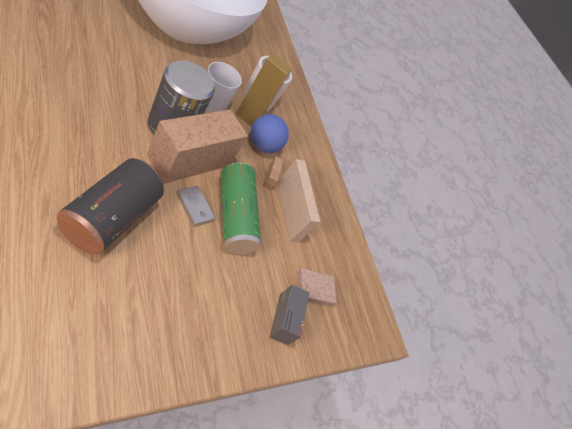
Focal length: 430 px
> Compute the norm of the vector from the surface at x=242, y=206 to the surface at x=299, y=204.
approx. 0.103 m
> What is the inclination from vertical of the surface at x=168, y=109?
approx. 0 degrees
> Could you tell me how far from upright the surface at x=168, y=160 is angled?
approx. 0 degrees
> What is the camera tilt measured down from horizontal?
approx. 47 degrees
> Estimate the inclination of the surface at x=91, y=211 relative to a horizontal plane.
approx. 1 degree
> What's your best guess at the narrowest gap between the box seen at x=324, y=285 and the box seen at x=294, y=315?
approx. 0.004 m
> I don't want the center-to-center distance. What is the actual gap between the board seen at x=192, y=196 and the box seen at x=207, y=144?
approx. 0.019 m
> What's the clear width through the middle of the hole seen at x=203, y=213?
approx. 0.011 m
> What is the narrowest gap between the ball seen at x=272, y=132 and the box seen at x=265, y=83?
approx. 0.007 m
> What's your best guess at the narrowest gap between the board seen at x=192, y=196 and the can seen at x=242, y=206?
approx. 0.010 m
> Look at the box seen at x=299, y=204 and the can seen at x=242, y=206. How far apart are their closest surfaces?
approx. 0.060 m
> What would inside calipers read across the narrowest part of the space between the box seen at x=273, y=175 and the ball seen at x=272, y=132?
approx. 0.010 m
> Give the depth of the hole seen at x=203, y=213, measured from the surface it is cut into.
approx. 0.005 m
